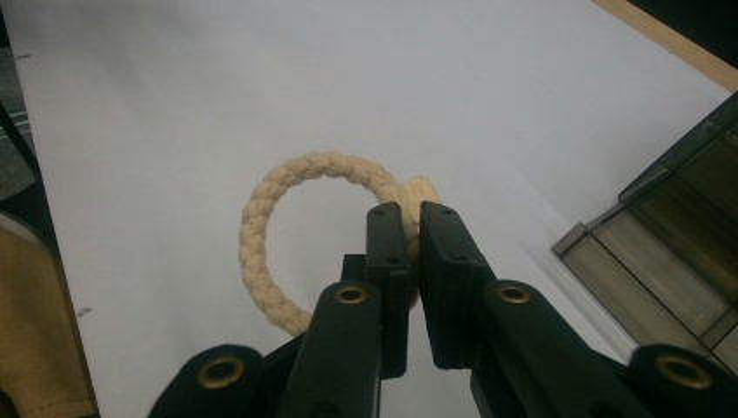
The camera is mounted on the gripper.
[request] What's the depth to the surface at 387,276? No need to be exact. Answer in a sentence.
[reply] By my estimate, the surface at 387,276 is 3 inches from the camera.
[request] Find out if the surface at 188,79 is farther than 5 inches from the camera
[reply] Yes
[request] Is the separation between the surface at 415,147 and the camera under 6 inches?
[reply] No
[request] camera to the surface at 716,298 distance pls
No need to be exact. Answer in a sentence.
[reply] The camera is separated from the surface at 716,298 by 8 inches.
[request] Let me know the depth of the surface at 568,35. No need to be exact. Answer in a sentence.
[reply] Seen from the camera, the surface at 568,35 lies at a depth of 14 inches.
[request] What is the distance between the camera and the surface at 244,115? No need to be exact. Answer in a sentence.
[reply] The camera is separated from the surface at 244,115 by 10 inches.
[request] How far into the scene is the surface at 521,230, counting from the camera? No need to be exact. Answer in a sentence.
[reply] Looking through the camera, the surface at 521,230 is about 9 inches away.
